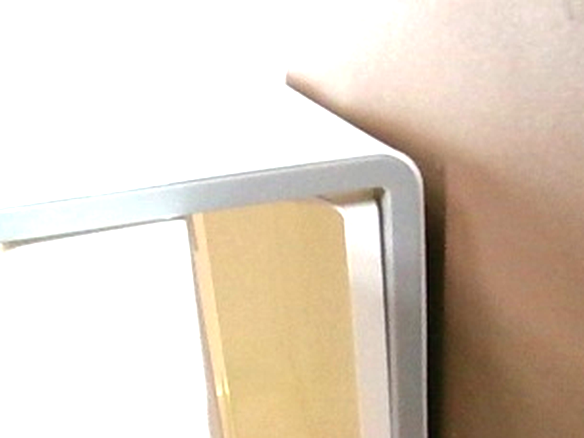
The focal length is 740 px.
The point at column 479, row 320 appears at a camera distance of 23.2 centimetres.
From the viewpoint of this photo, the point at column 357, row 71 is 35.7 centimetres away.
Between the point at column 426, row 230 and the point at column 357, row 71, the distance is 11.0 centimetres.
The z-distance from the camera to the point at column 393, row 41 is 29.5 centimetres.
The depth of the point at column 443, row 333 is 26.7 centimetres.
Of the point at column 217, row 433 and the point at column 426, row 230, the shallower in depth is the point at column 217, row 433.
